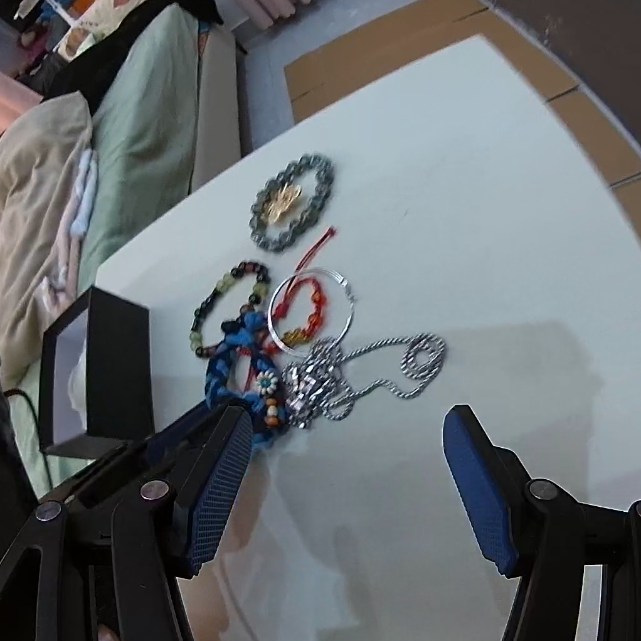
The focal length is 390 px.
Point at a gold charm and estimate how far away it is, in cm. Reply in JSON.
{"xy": [278, 207], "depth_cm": 24.7}
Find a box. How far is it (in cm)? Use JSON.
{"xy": [107, 327], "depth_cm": 24.9}
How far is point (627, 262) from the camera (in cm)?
14.0
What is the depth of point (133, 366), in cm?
26.0
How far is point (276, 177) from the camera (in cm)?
25.3
